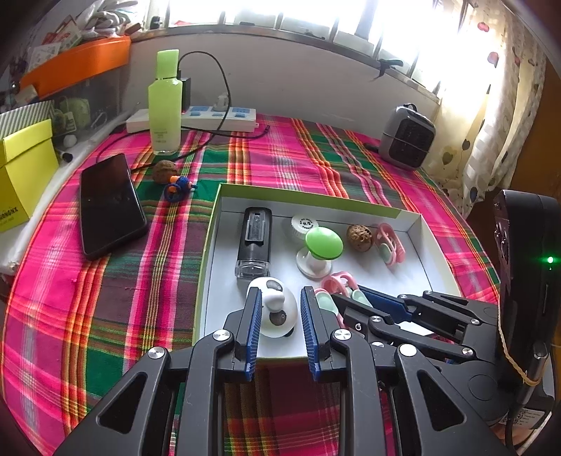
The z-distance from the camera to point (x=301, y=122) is 447 millimeters.
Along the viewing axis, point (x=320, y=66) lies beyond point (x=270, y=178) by 151 millimeters.
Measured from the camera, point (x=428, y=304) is 124 millimeters away.
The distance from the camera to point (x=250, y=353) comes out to 73 millimeters.
